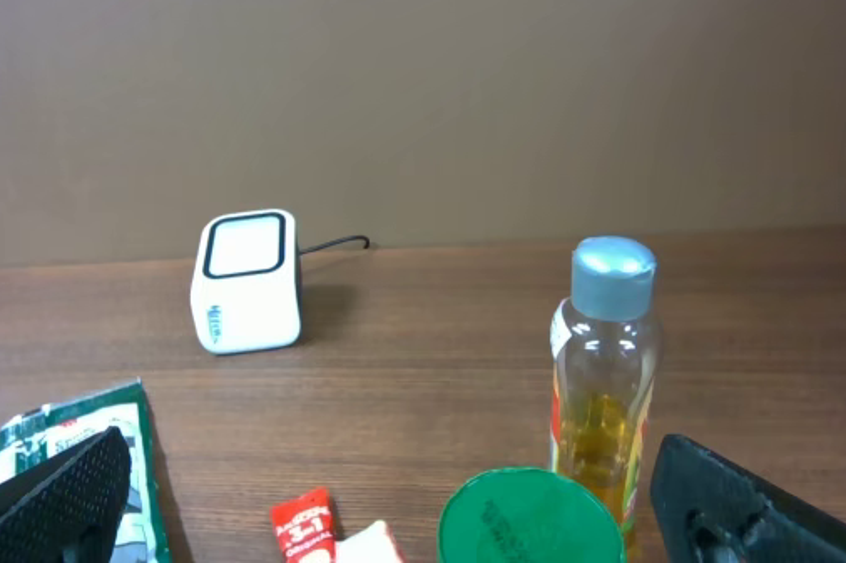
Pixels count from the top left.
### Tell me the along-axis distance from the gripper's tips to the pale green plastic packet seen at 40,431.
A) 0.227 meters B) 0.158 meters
A) 0.227 meters

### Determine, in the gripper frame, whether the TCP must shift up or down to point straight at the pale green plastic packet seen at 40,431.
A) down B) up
A) down

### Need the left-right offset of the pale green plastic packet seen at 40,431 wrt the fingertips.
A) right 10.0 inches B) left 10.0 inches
B) left 10.0 inches

